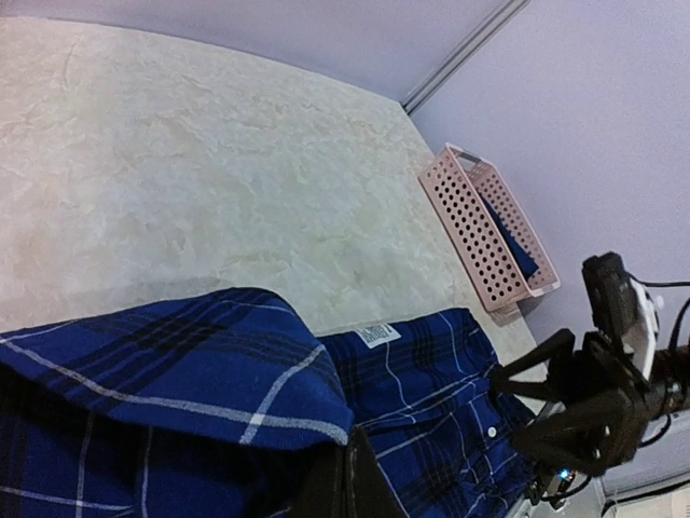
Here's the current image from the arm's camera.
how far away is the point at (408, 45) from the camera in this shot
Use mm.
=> 674 mm
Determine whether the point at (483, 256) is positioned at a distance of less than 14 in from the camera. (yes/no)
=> no
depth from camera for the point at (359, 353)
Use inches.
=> 13 in
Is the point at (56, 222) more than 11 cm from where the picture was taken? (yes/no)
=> yes
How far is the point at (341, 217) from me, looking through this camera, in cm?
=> 45 cm
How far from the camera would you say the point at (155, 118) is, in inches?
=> 14 in
